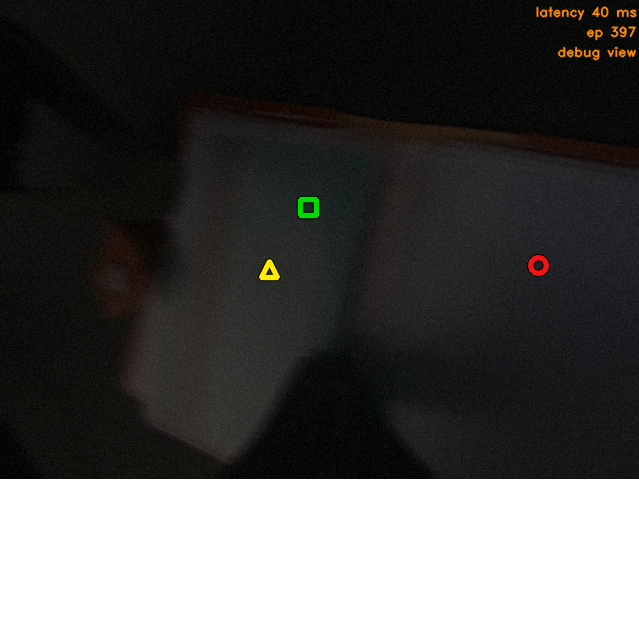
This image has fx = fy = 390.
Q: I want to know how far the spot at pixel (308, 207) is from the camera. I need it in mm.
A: 98
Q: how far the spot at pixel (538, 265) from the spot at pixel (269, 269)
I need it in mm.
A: 62
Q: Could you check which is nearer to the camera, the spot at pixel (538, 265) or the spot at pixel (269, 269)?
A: spot at pixel (538, 265)
